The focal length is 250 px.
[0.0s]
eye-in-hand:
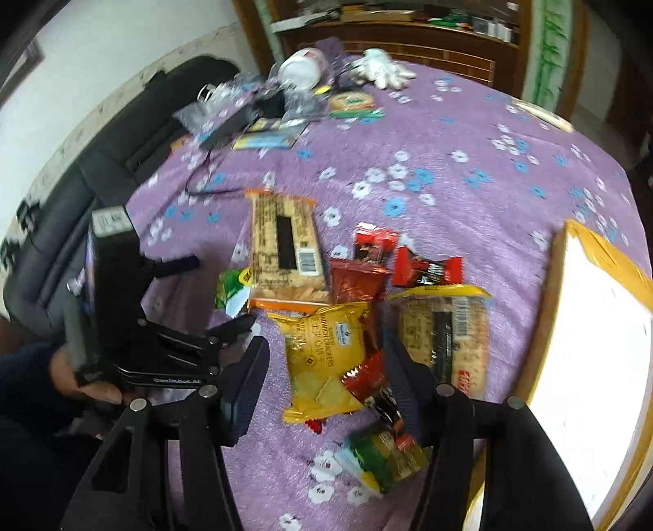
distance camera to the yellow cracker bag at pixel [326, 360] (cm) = 14.9
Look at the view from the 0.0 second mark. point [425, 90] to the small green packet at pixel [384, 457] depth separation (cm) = 23.1
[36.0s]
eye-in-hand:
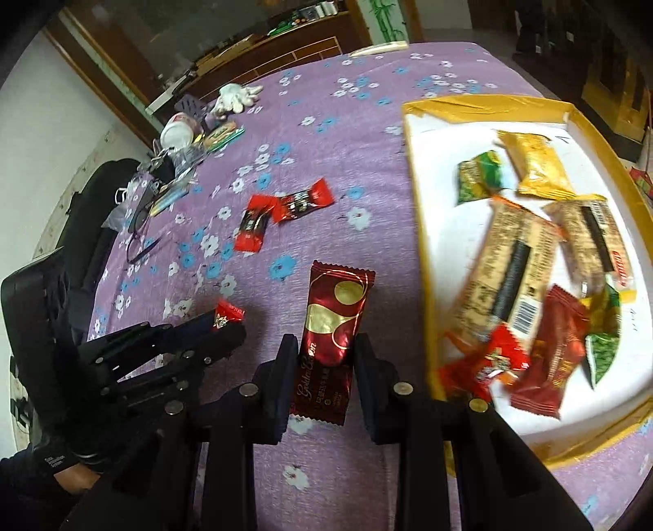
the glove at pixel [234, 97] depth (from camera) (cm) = 45.1
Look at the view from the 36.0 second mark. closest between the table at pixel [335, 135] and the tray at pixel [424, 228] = tray
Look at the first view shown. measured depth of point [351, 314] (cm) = 16.0
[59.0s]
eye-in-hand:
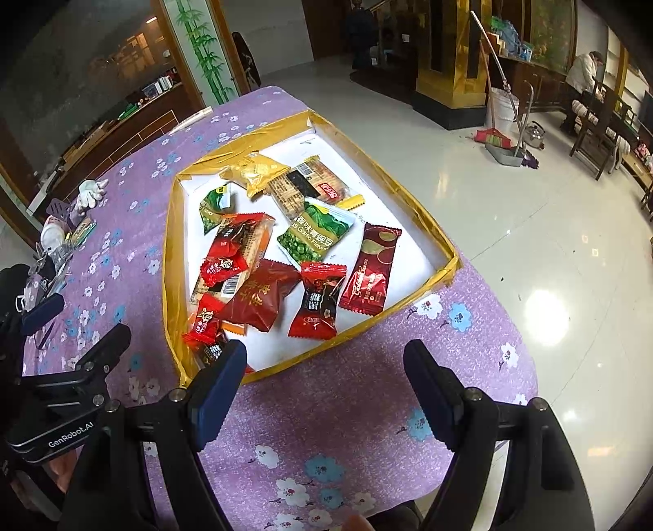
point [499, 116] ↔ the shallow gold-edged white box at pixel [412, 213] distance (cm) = 221.7
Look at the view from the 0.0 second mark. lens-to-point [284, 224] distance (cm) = 21.8
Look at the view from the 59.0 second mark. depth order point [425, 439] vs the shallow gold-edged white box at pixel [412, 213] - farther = shallow gold-edged white box at pixel [412, 213]
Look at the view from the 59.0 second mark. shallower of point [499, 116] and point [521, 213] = point [521, 213]
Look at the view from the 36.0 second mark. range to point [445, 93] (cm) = 26.4
